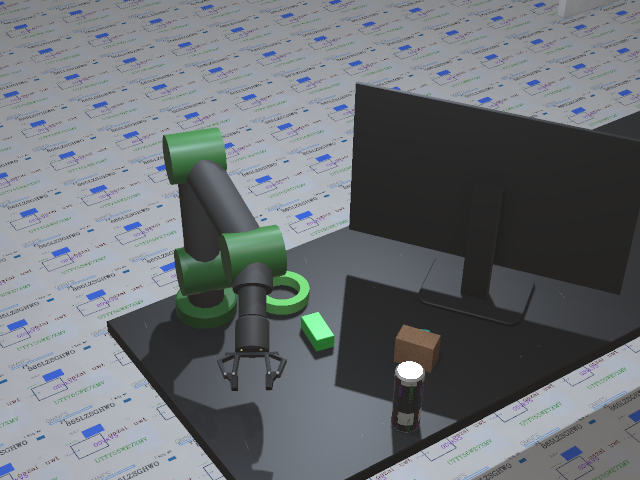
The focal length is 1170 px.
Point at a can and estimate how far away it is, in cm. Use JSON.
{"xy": [407, 396], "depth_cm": 207.1}
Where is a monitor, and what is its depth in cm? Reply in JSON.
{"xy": [492, 198], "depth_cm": 227.2}
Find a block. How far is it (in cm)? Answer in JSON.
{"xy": [317, 331], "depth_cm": 230.1}
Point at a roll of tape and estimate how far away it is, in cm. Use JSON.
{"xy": [292, 302], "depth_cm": 237.9}
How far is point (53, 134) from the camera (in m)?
4.255
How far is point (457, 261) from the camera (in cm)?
252.2
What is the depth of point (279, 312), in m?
2.382
